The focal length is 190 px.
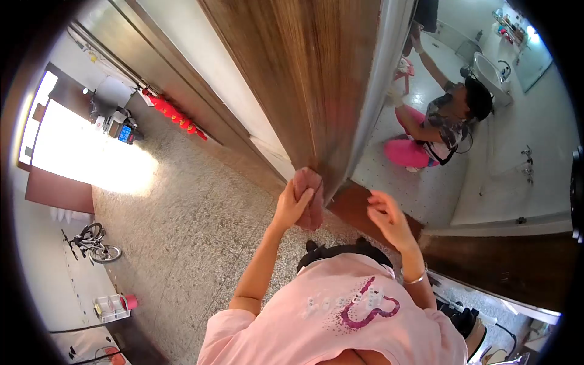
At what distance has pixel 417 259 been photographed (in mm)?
312

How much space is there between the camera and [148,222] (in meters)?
1.79

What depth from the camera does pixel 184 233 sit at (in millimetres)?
1623

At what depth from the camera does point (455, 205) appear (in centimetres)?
127.6

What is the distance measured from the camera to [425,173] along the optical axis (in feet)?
4.70

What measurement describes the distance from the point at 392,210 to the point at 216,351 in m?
0.41

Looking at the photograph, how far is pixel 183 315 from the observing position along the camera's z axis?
1493 millimetres

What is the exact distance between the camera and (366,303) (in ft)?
0.75

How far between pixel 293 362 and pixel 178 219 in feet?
6.52

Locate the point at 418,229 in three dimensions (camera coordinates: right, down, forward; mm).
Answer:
(998, 298, 1333)

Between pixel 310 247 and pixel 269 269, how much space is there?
1.07 metres

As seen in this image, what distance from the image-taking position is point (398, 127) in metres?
1.54

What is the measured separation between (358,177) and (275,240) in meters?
1.23

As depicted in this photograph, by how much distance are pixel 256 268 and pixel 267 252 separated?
47mm

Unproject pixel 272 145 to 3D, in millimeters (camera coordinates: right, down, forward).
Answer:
(-84, -148, 554)

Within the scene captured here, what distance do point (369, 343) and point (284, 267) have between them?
54.17 inches

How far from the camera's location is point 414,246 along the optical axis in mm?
320

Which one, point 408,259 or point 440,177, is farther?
point 440,177

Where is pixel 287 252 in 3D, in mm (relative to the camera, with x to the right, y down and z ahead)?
(-102, 472, 1471)
